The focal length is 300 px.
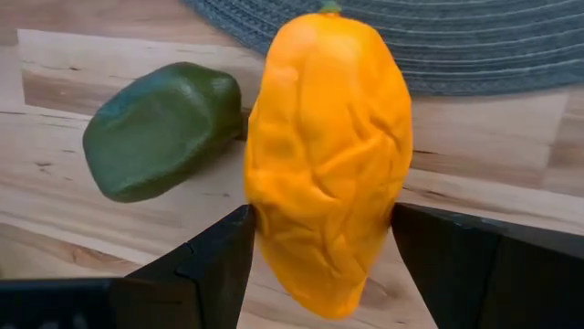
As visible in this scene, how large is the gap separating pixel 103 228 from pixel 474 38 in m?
0.223

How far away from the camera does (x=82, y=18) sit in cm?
15.9

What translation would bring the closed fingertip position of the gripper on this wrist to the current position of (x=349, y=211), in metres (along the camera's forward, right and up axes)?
(-0.013, 0.006, 0.004)

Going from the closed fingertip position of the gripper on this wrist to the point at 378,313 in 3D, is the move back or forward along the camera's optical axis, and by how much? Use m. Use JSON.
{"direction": "forward", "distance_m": 0.038}

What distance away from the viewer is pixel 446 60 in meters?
0.117

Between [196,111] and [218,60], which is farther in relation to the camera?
[218,60]

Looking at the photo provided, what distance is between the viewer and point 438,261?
78mm

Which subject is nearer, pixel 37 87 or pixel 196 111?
pixel 196 111

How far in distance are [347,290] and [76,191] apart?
0.589ft

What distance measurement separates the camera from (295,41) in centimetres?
9.0

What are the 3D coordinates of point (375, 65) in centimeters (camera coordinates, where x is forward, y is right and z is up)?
(9.0, 2.4, 3.0)

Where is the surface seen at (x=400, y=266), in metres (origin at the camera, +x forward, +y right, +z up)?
(0.139, 0.048, -0.048)

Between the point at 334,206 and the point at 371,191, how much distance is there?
0.013 metres

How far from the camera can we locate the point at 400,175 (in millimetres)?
100

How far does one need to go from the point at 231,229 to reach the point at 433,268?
5.7 centimetres

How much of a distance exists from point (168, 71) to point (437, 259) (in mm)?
116

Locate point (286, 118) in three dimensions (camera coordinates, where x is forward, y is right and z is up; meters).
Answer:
(0.093, -0.003, 0.015)

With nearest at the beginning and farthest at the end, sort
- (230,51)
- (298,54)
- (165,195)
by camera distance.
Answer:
(298,54) < (230,51) < (165,195)

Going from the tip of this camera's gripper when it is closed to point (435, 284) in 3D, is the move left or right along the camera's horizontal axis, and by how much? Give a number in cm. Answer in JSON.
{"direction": "right", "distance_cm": 2.7}

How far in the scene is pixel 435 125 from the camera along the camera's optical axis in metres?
0.123

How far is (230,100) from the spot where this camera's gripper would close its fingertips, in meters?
0.060

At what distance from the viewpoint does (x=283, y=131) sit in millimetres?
94

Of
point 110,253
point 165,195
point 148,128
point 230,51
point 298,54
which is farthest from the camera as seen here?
point 110,253

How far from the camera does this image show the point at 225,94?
11.9 cm

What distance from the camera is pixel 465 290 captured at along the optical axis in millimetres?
68

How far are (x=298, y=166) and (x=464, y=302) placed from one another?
5.6cm

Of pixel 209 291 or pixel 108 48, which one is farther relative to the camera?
pixel 108 48
